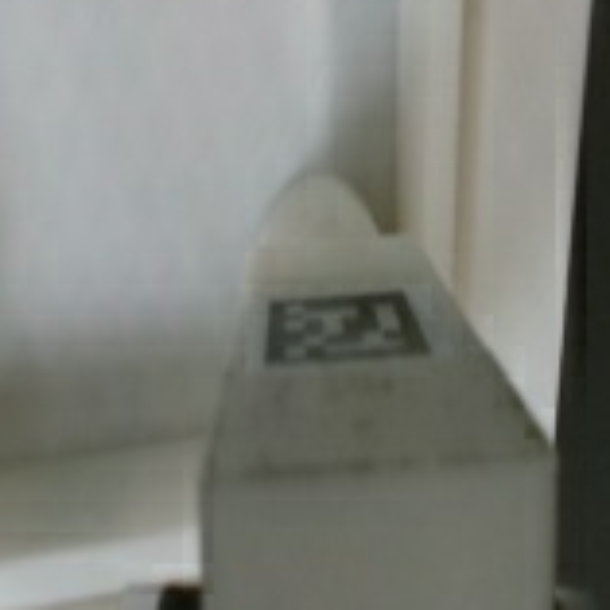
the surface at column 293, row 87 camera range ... 14 cm
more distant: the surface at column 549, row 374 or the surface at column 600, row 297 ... the surface at column 600, row 297
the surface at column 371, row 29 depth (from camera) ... 14 cm
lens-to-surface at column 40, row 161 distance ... 14 cm
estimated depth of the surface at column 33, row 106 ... 13 cm
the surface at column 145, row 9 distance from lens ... 13 cm
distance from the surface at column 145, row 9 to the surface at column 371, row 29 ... 5 cm
